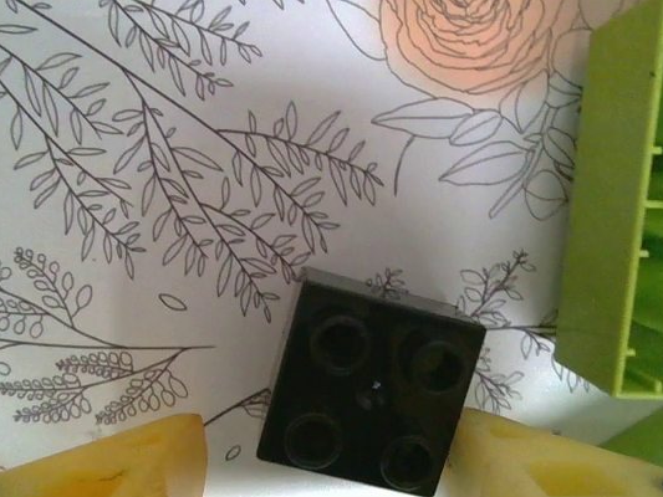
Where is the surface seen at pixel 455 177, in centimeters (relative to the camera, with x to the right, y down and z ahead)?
(2.5, -1.4, 9.7)

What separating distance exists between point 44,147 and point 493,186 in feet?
0.288

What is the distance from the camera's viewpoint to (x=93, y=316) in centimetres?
9.4

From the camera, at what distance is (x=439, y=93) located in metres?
0.095

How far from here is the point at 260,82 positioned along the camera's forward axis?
0.303ft

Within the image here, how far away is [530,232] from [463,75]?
0.112 feet

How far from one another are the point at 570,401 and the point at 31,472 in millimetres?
101

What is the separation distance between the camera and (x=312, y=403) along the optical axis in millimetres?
82

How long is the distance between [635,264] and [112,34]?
99 mm

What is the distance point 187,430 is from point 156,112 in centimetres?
5.9

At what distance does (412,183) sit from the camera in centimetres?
9.7

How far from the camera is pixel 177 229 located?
0.308 feet

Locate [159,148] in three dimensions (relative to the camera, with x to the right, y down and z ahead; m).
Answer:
(-0.033, -0.019, 0.092)

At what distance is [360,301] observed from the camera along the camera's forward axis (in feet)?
0.266

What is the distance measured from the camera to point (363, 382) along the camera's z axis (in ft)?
0.269

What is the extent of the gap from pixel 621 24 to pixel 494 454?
2.87 inches

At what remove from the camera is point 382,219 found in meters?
0.097

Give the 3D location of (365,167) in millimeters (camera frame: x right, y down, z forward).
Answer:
(6, -16, 96)
